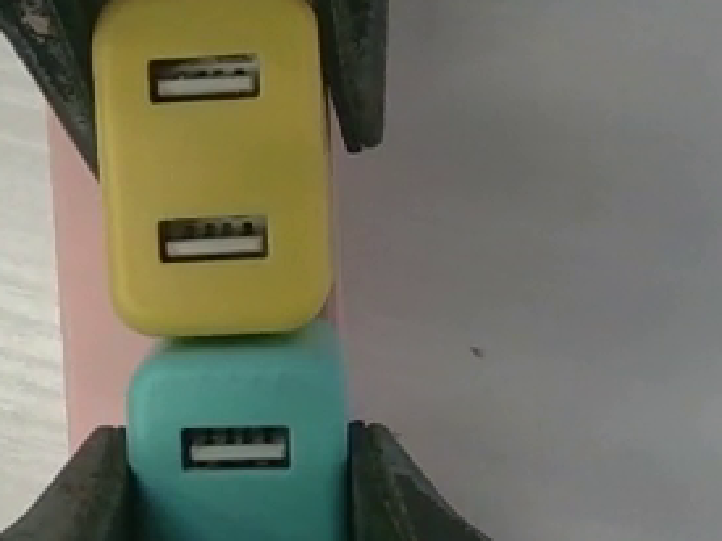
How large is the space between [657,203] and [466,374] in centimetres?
4.4

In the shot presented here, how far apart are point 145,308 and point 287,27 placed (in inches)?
1.38

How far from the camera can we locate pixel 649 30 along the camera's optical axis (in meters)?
0.20

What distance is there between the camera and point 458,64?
19.7 centimetres

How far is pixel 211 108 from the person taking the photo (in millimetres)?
126

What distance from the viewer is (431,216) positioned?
20.0cm

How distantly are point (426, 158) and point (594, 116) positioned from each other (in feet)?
0.10

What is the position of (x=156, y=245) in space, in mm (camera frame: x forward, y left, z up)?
(128, 23, 3)

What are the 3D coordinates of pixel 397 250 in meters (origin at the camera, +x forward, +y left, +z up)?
(0.200, -0.006, 0.003)

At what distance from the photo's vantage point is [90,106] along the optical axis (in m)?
0.13

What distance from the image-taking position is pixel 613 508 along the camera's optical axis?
0.670 feet

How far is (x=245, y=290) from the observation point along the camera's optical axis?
12.8cm

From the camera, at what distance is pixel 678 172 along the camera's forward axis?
0.20 metres

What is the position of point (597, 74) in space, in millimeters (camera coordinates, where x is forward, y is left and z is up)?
(197, -39, 33)

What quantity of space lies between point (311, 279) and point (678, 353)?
9.6 centimetres

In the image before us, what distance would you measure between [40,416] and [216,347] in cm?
8.5

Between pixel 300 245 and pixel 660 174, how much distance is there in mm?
92

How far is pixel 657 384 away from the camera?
202mm
